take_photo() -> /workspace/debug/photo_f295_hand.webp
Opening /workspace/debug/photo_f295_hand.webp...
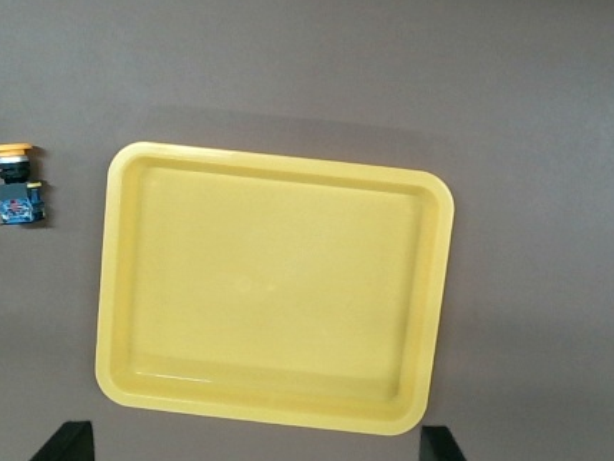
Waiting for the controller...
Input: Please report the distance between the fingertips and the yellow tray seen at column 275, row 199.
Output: 40.3 cm away.
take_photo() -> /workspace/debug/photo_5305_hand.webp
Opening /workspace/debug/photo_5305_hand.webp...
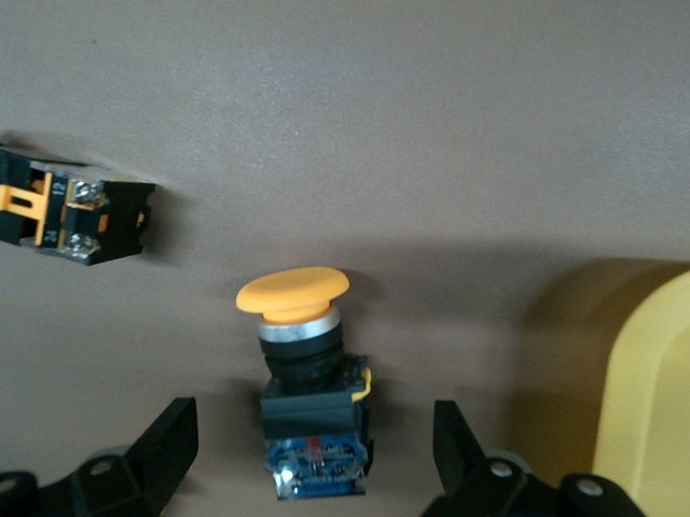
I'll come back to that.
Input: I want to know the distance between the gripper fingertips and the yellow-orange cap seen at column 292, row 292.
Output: The gap is 5.8 cm.
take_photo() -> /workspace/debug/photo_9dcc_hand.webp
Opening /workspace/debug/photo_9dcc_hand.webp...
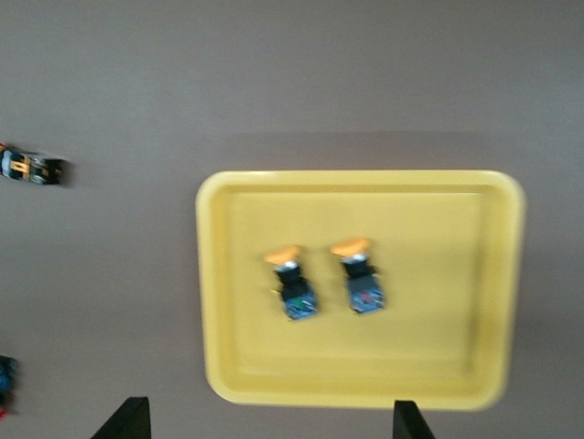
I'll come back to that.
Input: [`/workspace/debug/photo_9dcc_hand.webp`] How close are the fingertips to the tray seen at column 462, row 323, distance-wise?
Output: The gap is 36.2 cm.
